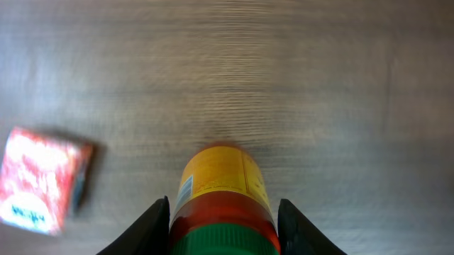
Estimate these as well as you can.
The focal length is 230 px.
[INFO] fingertips → the package at (45, 159): 164 mm.
